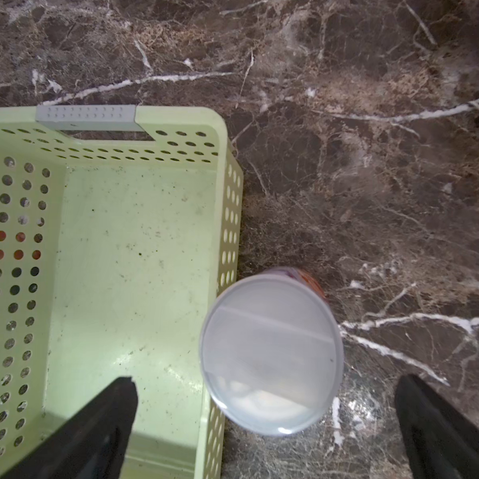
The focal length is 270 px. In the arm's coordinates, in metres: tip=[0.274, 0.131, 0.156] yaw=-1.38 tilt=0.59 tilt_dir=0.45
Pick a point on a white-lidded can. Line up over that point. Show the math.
White-lidded can: pixel (272, 352)
Going straight down, the gripper lands at: (273, 368)
Gap right in the picture ≈ -0.001 m
Gap up in the picture ≈ 0.006 m
Picture right, in the arm's axes = (cos(yaw), sin(yaw)) = (cos(-1.38), sin(-1.38)) = (0.190, -0.982)
Picture up, in the arm's axes = (-sin(yaw), cos(yaw)) = (0.982, 0.190)
Move = gap right × picture right + gap up × picture up = -0.001 × (0.190, -0.982) + 0.006 × (0.982, 0.190) = (0.006, 0.002) m
Goal = tip + move = (0.274, 0.131) + (0.006, 0.002) = (0.280, 0.133) m
Distance to move = √(0.006² + 0.002²) = 0.006 m
Lined up before moving (within 0.02 m)? 0.006 < 0.02, so yes
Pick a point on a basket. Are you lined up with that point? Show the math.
Basket: pixel (6, 289)
Going straight down, the gripper lands at: (273, 368)
Gap right in the picture ≈ -0.237 m
Gap up in the picture ≈ 0.022 m
Picture right, in the arm's axes = (cos(yaw), sin(yaw)) = (cos(-1.38), sin(-1.38)) = (0.190, -0.982)
Picture up, in the arm's axes = (-sin(yaw), cos(yaw)) = (0.982, 0.190)
Move = gap right × picture right + gap up × picture up = -0.237 × (0.190, -0.982) + 0.022 × (0.982, 0.190) = (-0.023, 0.237) m
Goal = tip + move = (0.274, 0.131) + (-0.023, 0.237) = (0.251, 0.368) m
Distance to move = √((-0.023)² + 0.237²) = 0.238 m
Lined up (within 0.02 m)? 0.238 ≥ 0.02, so no
